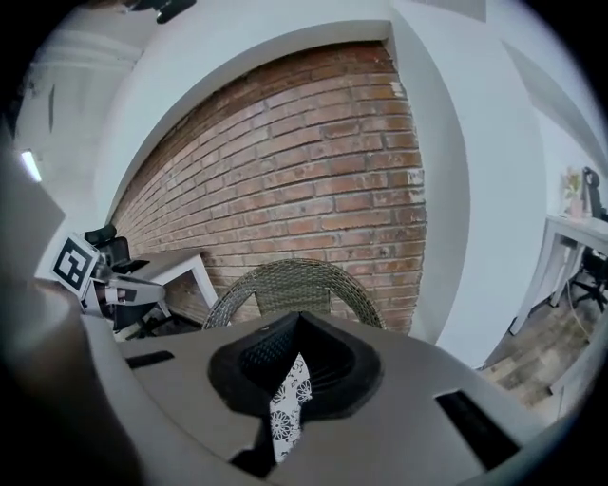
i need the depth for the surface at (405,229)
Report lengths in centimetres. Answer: 42.4 cm
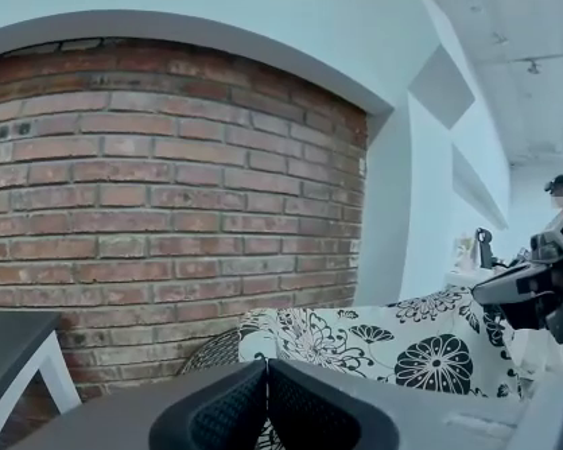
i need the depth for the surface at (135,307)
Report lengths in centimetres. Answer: 40.8 cm
